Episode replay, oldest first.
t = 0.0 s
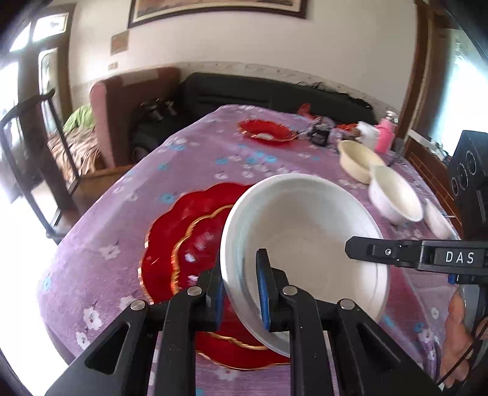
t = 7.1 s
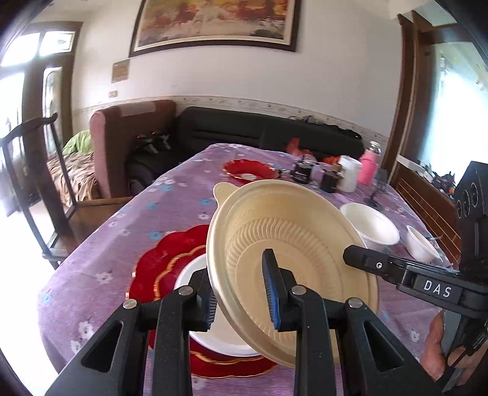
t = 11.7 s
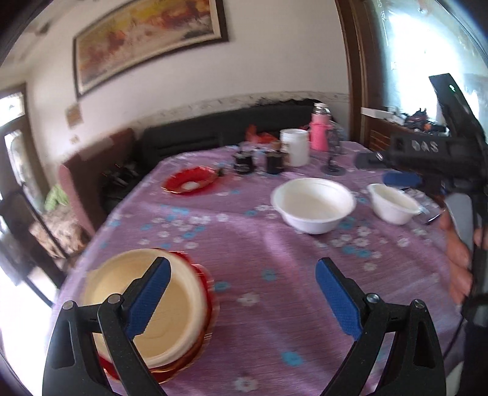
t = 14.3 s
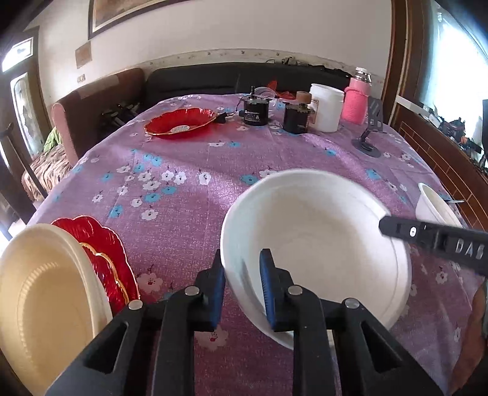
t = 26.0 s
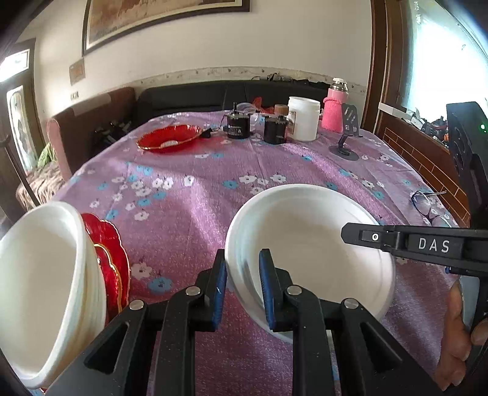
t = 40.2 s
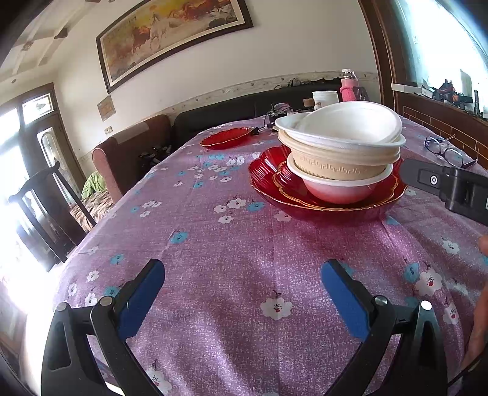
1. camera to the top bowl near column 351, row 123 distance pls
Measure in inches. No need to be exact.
8 inches
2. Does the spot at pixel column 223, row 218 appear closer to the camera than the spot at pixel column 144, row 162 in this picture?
Yes
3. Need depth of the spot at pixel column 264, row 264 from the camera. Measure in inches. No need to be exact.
6 inches
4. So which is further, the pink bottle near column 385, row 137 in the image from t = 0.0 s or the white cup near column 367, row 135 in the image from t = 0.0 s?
The pink bottle
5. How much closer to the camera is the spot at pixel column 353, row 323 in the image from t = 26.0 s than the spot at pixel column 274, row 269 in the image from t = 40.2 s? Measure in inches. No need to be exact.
4 inches
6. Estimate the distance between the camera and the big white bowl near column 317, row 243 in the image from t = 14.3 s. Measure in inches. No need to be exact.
6 inches
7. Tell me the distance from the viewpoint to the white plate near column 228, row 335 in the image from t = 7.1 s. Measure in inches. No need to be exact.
5 inches
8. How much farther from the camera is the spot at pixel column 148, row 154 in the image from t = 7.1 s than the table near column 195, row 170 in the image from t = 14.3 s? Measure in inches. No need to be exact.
40 inches
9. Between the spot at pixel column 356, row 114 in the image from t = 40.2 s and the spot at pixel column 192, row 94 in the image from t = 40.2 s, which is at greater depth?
The spot at pixel column 192, row 94 in the image from t = 40.2 s
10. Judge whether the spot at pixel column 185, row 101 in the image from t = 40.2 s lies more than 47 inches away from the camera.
Yes
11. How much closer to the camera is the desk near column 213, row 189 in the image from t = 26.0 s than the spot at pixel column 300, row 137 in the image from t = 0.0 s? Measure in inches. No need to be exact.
11 inches
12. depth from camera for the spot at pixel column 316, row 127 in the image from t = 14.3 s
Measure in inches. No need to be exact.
15 inches
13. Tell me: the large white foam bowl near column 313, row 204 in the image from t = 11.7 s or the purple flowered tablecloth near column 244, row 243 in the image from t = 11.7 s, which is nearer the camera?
The purple flowered tablecloth
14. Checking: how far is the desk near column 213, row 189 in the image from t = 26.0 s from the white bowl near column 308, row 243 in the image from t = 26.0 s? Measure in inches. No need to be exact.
6 inches
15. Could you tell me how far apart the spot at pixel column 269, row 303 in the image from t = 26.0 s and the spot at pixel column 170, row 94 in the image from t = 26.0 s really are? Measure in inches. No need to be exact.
68 inches
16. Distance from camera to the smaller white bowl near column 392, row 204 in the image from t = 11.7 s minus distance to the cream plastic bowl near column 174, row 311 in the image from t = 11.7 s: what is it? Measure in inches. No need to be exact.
3 inches
